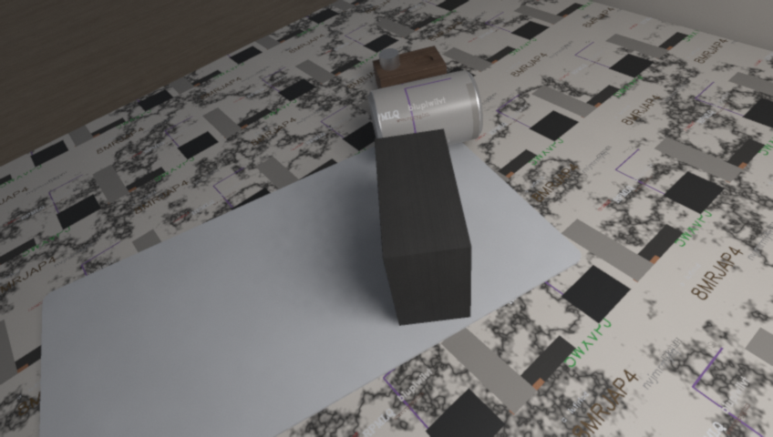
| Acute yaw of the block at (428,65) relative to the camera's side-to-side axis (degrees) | 13 |
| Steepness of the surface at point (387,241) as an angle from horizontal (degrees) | 0 |
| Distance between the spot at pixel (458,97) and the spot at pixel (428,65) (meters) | 0.134 |
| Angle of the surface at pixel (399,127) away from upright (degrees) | 28 |
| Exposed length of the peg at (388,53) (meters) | 0.016 |
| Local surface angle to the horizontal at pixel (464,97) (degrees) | 40 |
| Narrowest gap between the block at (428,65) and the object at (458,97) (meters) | 0.060 |
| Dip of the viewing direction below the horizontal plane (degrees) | 49 |
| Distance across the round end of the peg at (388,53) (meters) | 0.025 |
